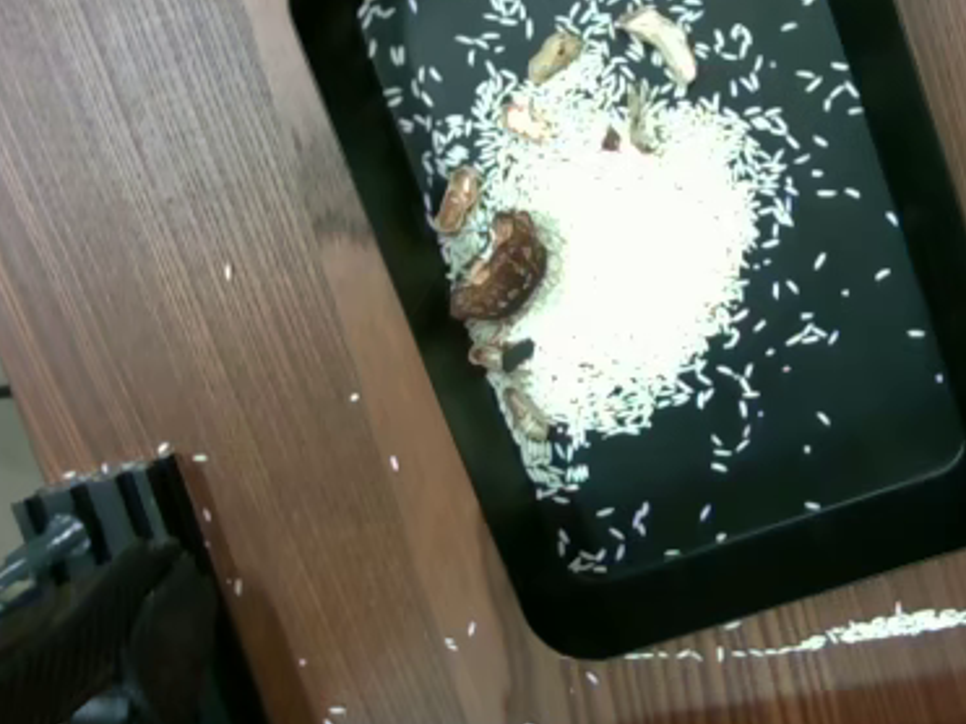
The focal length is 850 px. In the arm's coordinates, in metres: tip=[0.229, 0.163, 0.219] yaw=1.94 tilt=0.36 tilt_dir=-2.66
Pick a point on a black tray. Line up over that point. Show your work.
Black tray: at (886, 428)
Spot straight below the gripper: (634, 312)
Error right in the image: about 0.097 m
Error up in the image: about -0.043 m
Image right, in the arm's axes = (cos(yaw), sin(yaw)) = (cos(1.94), sin(1.94)) = (-0.361, 0.933)
Image up, in the arm's axes = (-sin(yaw), cos(yaw)) = (-0.933, -0.361)
Move = error right * image right + error up * image up = 0.097 * (-0.361, 0.933) + (-0.043) * (-0.933, -0.361) = (0.005, 0.106) m
New position = tip + move = (0.229, 0.163) + (0.005, 0.106) = (0.234, 0.269) m
Distance to move = sqrt(0.005^2 + 0.106^2) = 0.106 m
Already lined up (within 0.02 m)? 0.106 >= 0.02, so no
